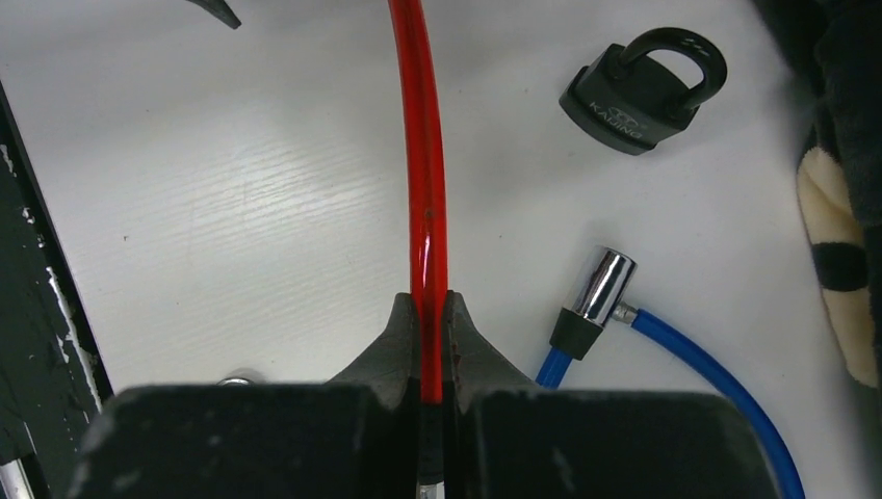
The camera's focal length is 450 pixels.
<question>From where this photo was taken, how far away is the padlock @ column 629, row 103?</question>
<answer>211 millimeters.</answer>
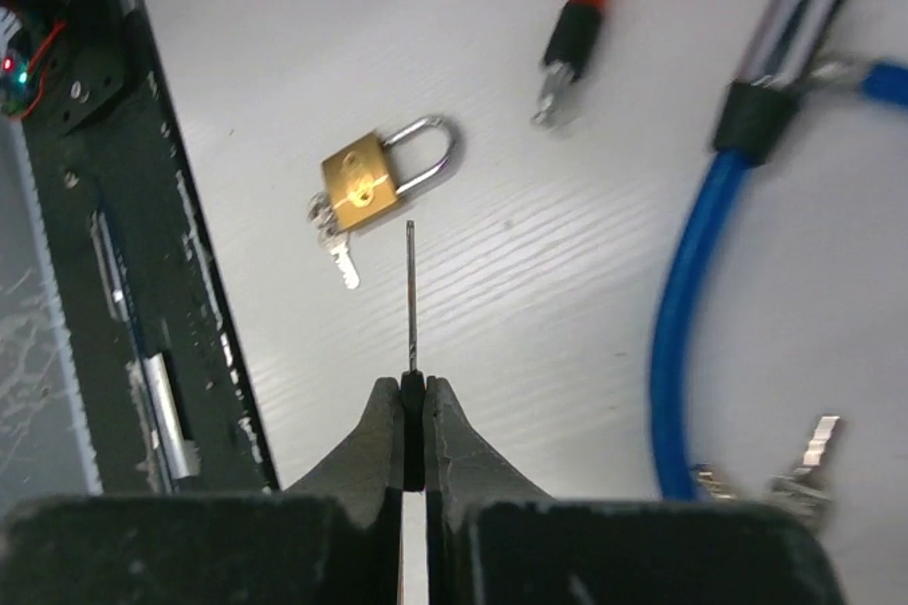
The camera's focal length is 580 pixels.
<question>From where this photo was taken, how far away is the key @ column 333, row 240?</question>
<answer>278 millimeters.</answer>
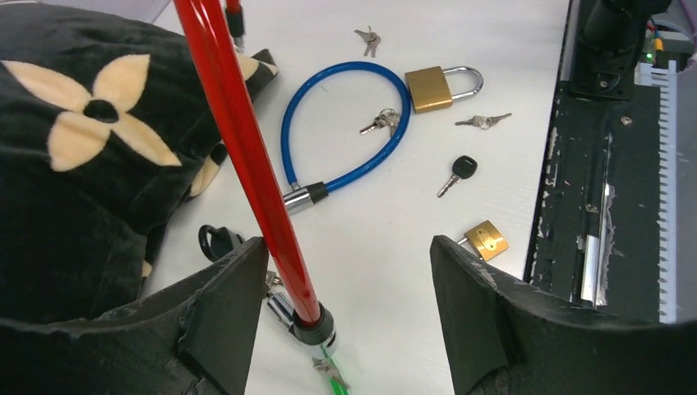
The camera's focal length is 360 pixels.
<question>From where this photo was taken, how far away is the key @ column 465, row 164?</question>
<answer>427 millimeters.</answer>
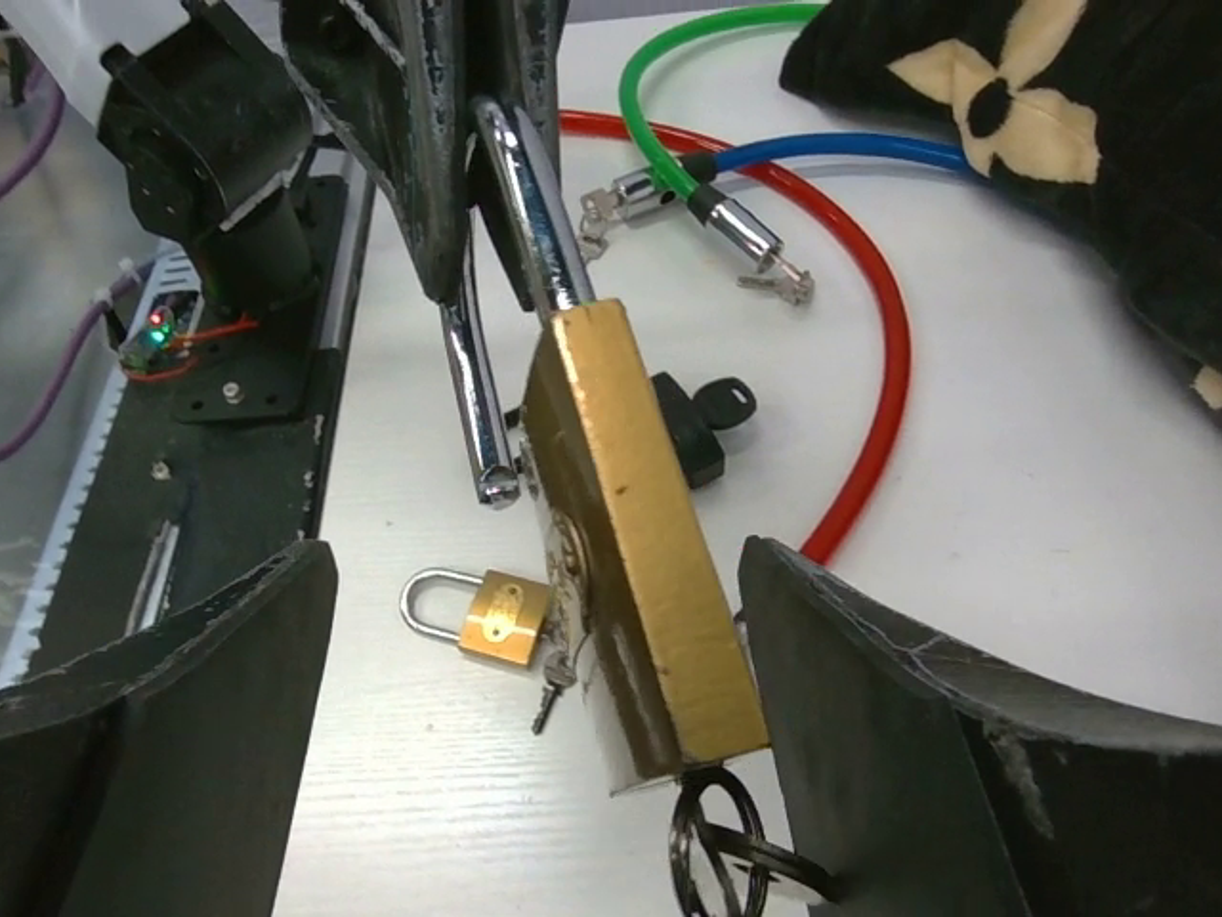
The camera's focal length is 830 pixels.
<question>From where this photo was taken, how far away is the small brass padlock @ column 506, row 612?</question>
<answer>341 millimeters.</answer>
